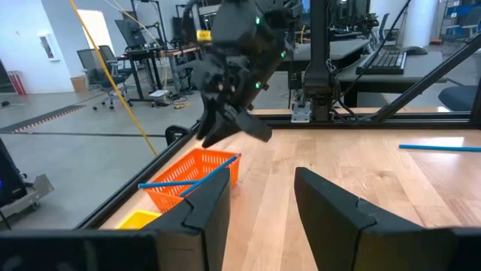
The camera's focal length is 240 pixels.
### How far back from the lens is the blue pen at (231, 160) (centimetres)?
45.4 centimeters

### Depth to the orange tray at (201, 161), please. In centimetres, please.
50.7 centimeters

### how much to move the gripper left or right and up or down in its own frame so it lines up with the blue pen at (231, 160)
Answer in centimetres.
left: 3.3 centimeters / down: 14.0 centimeters

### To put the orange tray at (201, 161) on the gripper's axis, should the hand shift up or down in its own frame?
down

